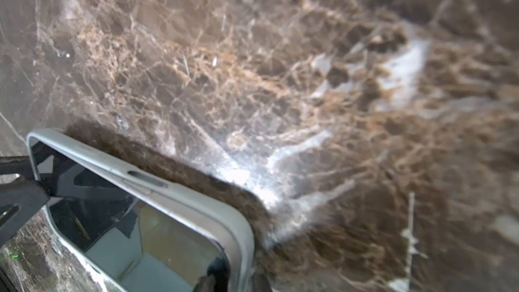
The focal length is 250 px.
To line the gripper up with the pliable phone case at <239, 233>, it should move 0.4 cm right and 2.0 cm up.
The forward offset of the pliable phone case at <239, 233> from the gripper's fingertips along the tool axis is 0.6 cm.
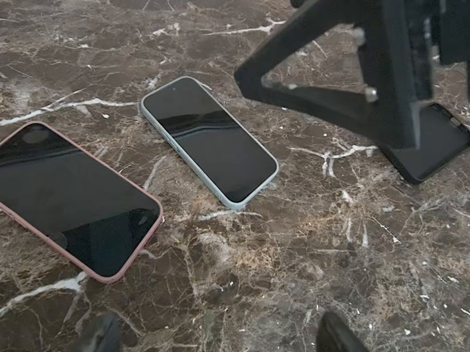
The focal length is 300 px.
The forward offset of the black case at <439, 148> from the gripper's fingertips along the tool axis is 28.1 cm.
